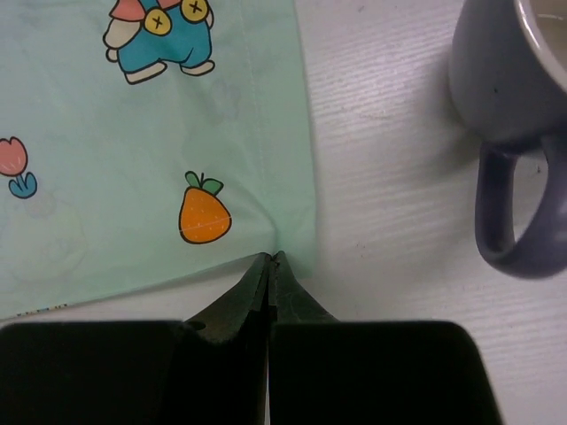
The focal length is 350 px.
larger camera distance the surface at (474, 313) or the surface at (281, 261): surface at (474, 313)
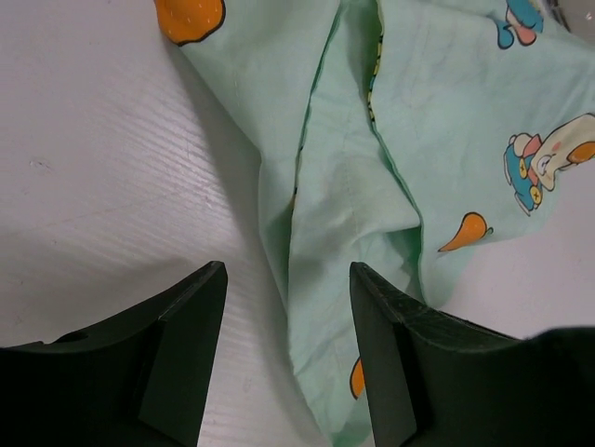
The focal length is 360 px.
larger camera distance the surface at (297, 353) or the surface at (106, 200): surface at (297, 353)
